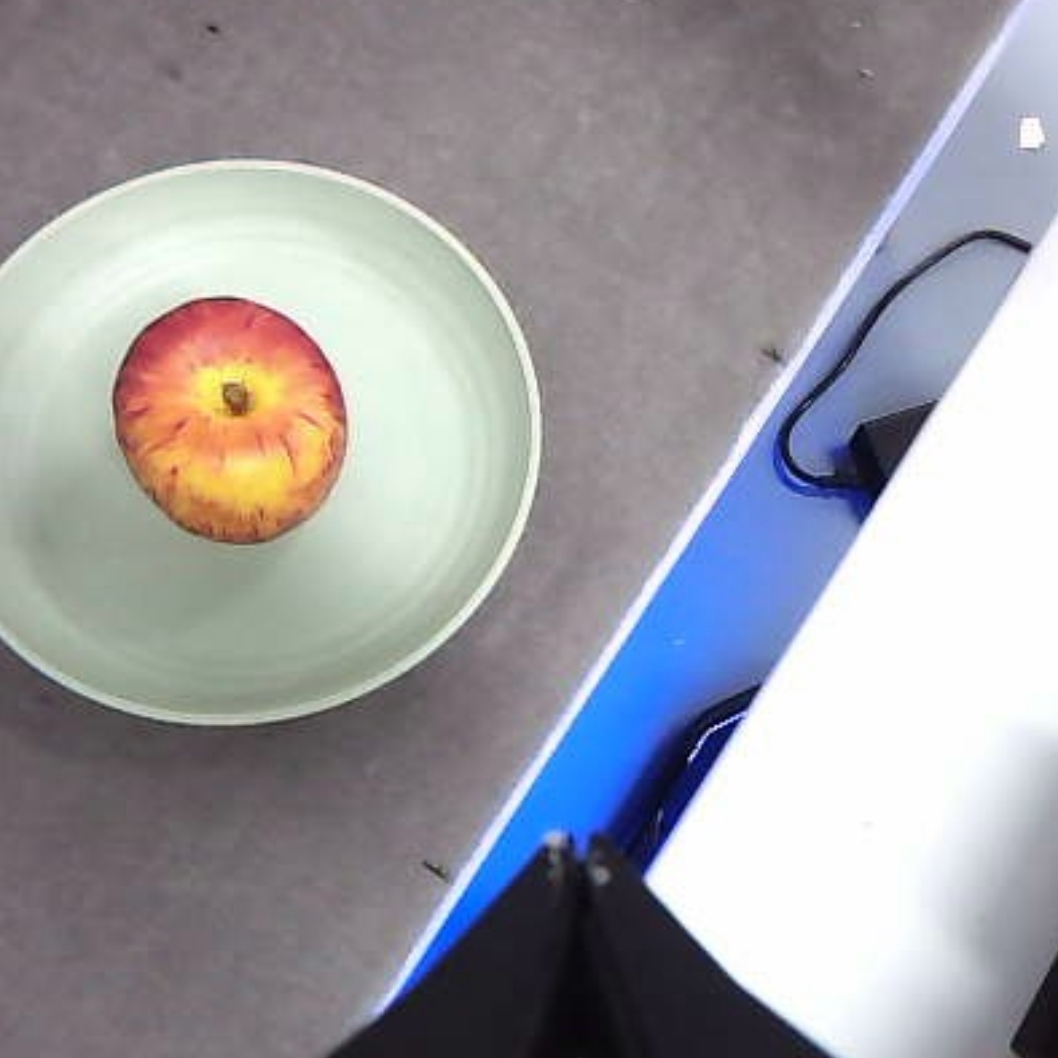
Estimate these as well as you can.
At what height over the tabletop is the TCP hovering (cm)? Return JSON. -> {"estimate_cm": 27.0}
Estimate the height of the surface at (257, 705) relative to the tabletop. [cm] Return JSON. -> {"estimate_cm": 1.8}
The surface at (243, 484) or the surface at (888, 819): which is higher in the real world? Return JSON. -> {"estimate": "surface at (243, 484)"}
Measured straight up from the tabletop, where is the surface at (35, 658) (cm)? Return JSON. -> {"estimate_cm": 2.2}
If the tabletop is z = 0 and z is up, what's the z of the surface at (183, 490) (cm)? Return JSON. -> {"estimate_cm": 5.5}
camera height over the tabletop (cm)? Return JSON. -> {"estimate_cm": 40.5}
